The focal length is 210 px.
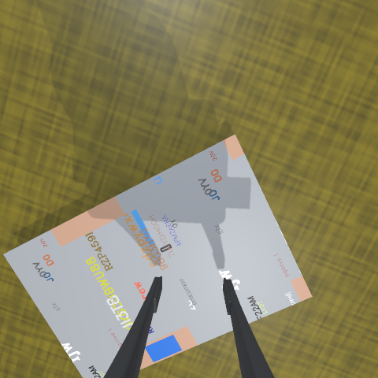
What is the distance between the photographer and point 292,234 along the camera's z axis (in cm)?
19.4

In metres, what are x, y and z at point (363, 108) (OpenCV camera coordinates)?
(0.151, -0.069, 0.176)

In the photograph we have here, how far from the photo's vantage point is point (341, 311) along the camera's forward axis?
20.2 centimetres

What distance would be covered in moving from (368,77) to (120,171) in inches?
9.12

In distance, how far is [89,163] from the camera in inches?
7.71

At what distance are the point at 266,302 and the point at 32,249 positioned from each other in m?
0.21

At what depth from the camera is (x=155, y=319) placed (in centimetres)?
18.9

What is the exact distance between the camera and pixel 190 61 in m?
0.18

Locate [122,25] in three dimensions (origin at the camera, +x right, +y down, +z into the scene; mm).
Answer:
(-57, -140, 178)

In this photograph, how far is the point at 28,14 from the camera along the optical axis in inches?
7.14

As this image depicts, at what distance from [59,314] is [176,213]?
5.74 inches

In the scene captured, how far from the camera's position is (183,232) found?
0.18m

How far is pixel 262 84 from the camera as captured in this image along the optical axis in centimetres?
17.8

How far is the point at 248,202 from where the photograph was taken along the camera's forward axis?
0.17m

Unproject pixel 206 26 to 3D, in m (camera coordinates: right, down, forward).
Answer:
(0.014, -0.137, 0.175)

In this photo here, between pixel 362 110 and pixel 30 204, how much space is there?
1.039ft

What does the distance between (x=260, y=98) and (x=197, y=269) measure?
158mm
